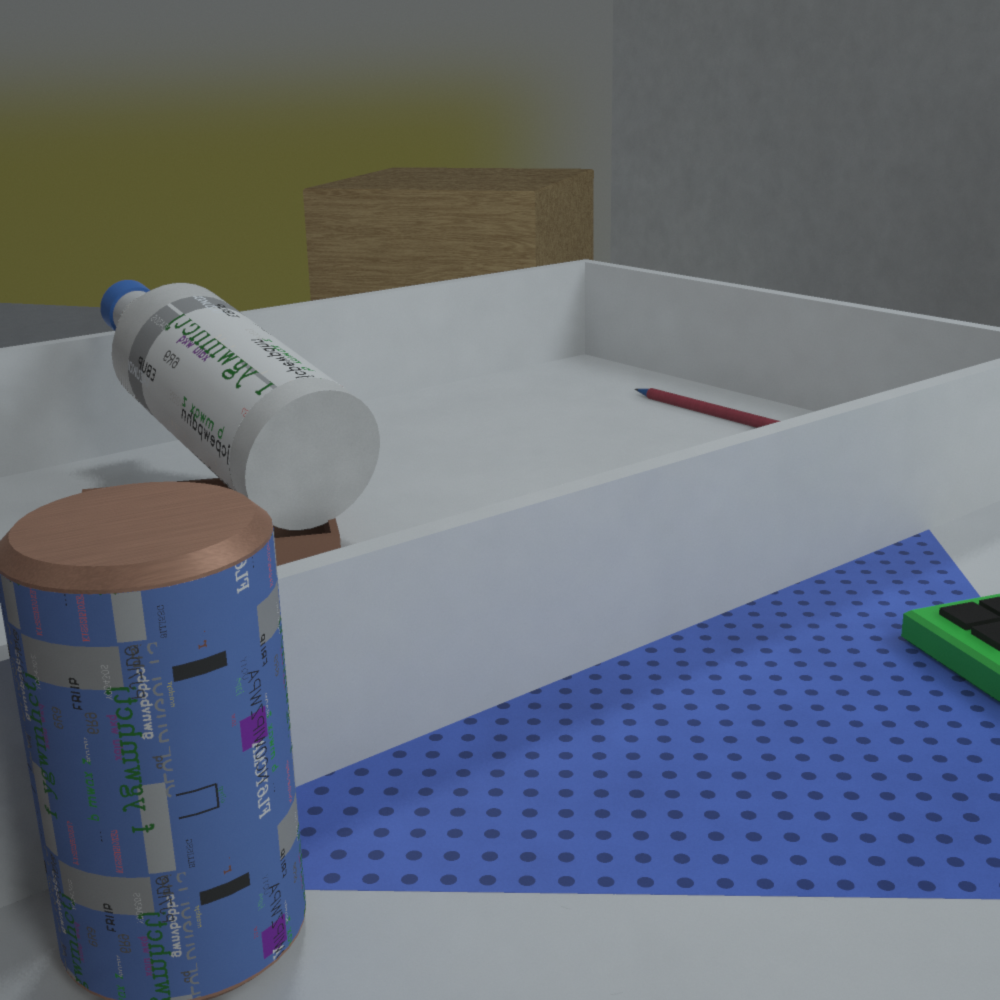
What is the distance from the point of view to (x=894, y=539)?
604 mm

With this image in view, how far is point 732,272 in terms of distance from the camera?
16.747 ft

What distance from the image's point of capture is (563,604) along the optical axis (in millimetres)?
471

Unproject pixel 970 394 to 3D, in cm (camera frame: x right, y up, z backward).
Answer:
(23.1, 5.2, -61.3)

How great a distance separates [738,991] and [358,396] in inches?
23.40

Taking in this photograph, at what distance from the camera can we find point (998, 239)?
12.874 feet

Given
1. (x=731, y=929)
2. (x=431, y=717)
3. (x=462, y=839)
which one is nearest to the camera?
(x=731, y=929)

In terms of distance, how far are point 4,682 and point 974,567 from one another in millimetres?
425

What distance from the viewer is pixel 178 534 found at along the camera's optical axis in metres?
0.29

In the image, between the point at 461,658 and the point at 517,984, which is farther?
the point at 461,658

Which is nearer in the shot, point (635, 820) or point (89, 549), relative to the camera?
point (89, 549)

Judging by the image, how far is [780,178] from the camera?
4753 mm

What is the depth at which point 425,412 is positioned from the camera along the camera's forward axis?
0.83 meters

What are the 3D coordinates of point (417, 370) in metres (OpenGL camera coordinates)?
(-0.058, 0.092, -0.884)

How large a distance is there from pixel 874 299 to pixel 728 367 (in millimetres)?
3809

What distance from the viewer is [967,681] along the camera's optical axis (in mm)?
473

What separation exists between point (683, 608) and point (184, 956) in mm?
267
